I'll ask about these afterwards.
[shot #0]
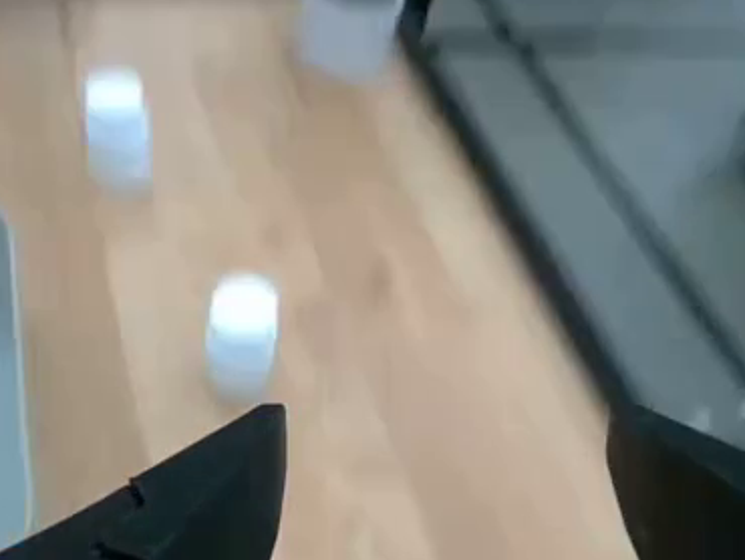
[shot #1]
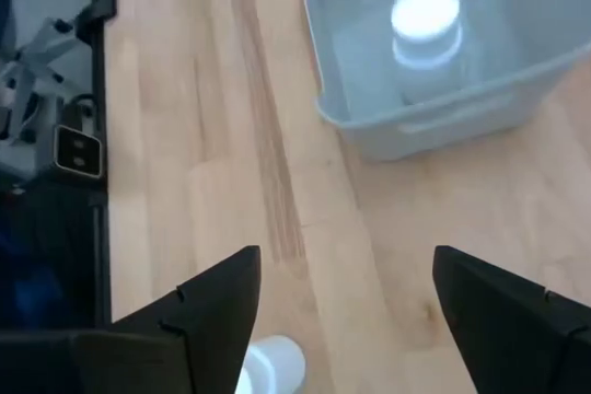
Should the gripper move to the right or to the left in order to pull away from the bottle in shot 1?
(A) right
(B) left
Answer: (B)
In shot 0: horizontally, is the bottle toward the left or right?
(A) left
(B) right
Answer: (A)
